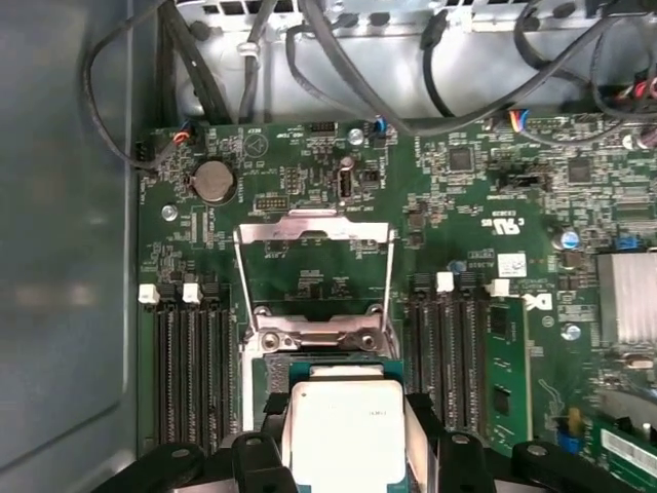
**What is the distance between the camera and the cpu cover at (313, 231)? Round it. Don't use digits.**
Twenty centimetres

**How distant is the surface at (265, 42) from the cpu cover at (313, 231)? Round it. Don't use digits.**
Eleven centimetres

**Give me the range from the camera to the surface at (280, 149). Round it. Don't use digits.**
Twenty-one centimetres

